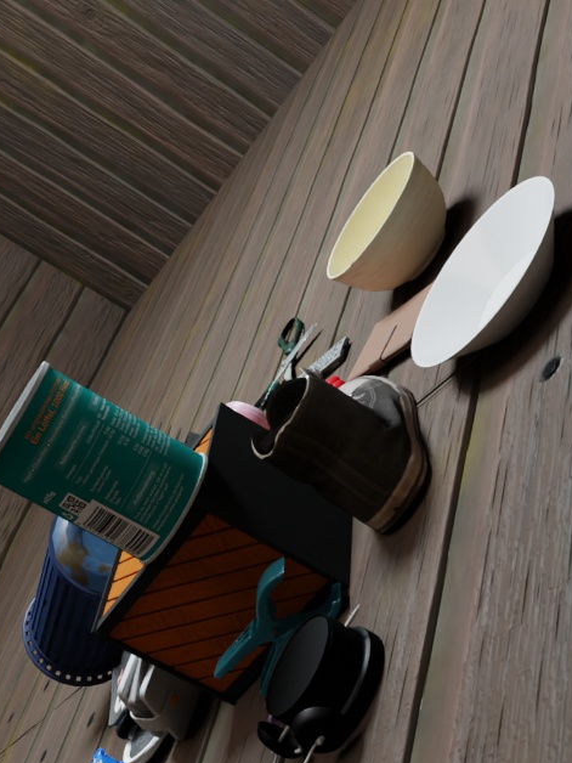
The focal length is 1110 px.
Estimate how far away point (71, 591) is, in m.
1.16
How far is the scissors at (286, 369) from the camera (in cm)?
144.6
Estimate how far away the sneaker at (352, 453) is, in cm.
93.4
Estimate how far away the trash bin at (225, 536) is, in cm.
95.4
